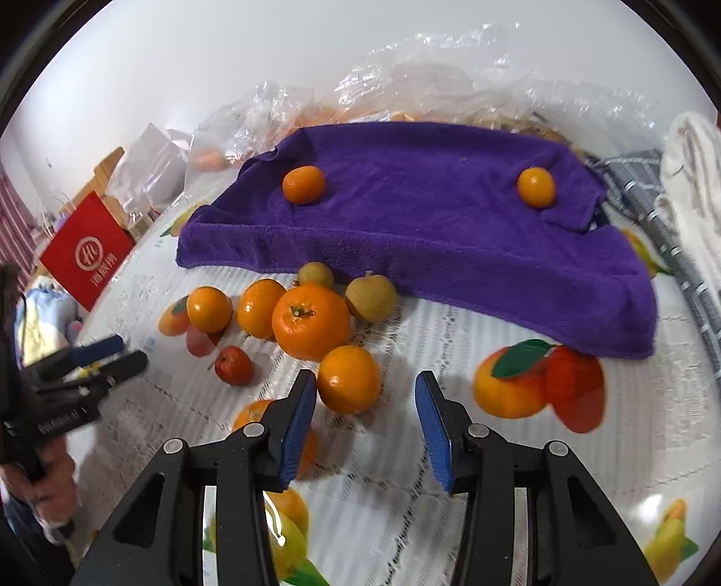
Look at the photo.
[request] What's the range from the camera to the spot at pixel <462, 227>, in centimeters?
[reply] ~18.9 centimeters
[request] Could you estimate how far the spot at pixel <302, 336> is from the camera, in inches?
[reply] ~5.1 inches
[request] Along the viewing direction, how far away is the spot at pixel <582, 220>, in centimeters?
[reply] ~15.8 centimeters
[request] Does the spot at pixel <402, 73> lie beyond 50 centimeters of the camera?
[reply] no
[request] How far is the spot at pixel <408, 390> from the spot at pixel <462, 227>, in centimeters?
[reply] ~12.4 centimeters
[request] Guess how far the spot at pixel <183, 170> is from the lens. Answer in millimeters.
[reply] ~434 millimeters
